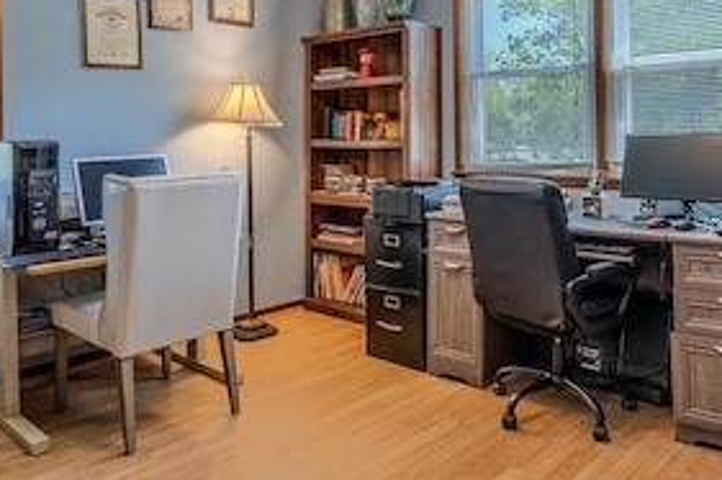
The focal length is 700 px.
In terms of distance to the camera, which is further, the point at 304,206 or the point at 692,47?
the point at 304,206

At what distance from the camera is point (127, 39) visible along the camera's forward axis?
3.51 metres

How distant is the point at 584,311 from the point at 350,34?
2179 mm

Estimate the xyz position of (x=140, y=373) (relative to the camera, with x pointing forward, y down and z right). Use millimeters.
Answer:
(3495, 604, -1051)

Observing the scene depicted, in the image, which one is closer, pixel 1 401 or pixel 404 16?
pixel 1 401

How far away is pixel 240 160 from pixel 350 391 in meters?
1.64

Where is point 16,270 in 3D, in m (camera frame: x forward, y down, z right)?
(2.73, 0.10, -1.31)

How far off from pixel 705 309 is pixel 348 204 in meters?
2.19

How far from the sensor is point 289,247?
4541mm

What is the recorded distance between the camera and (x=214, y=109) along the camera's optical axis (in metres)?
3.98

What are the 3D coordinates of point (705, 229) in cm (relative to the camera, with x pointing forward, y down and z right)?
(265, -5, 131)

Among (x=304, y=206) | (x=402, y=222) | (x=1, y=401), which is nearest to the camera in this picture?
(x=1, y=401)

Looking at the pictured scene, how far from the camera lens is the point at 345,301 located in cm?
436

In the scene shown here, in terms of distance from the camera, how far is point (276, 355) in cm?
370

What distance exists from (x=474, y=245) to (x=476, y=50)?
1475 millimetres

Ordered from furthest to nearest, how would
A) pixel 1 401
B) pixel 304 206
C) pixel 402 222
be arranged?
1. pixel 304 206
2. pixel 402 222
3. pixel 1 401

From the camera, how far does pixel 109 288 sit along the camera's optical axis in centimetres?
264

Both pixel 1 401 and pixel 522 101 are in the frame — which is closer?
pixel 1 401

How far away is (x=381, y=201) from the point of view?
3515 mm

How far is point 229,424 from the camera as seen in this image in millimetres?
2907

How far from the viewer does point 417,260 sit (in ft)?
11.2

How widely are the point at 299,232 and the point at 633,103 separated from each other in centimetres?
224

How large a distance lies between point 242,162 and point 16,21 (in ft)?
4.86
